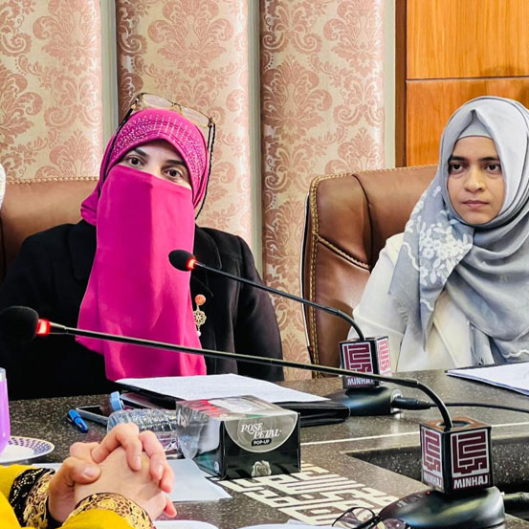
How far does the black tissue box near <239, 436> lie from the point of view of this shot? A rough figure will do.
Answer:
about 188cm
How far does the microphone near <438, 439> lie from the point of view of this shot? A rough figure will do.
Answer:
about 166cm
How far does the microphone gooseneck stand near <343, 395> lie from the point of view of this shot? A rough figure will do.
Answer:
about 228cm
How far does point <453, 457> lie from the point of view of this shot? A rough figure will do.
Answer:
about 166cm
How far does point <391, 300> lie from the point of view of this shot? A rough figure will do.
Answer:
about 307cm
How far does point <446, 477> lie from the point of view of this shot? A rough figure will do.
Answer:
about 166cm
